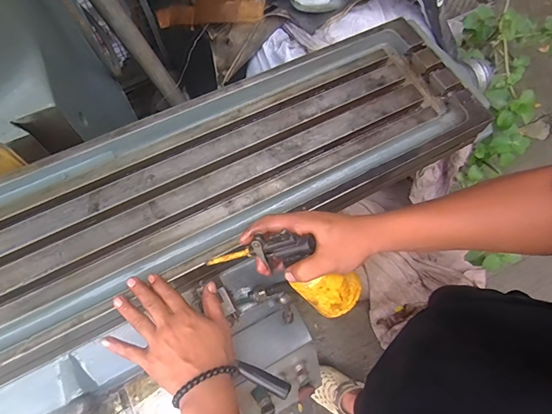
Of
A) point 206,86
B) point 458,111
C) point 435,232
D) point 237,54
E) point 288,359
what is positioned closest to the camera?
point 435,232

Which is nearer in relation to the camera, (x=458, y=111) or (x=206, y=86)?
(x=458, y=111)

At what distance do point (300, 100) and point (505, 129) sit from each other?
0.604 metres

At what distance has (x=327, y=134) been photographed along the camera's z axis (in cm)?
58.7

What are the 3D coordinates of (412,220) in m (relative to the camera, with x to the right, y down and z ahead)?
(0.139, 0.014, 0.387)

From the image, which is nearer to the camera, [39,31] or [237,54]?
[39,31]

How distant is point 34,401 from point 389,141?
0.629 m

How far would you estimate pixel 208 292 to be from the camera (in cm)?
46.6

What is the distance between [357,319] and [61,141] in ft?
3.579

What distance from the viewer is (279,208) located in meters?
0.541

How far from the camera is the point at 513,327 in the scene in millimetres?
320

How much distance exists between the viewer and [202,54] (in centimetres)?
142.9

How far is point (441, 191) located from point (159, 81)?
0.924 m

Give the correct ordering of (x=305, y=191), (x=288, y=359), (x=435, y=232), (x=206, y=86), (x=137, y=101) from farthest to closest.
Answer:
(x=137, y=101) → (x=206, y=86) → (x=288, y=359) → (x=305, y=191) → (x=435, y=232)

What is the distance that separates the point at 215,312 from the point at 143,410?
24.7cm

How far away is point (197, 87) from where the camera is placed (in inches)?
59.61

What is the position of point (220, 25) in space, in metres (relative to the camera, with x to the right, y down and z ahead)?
(-0.143, -0.470, 0.982)

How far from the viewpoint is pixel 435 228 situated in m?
0.381

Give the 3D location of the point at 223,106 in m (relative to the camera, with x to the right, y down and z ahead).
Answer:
(-0.086, -0.164, 0.619)

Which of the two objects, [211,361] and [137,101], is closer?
[211,361]

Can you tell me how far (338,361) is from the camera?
1324mm

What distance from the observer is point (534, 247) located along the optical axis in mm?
357

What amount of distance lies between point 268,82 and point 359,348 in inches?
41.12
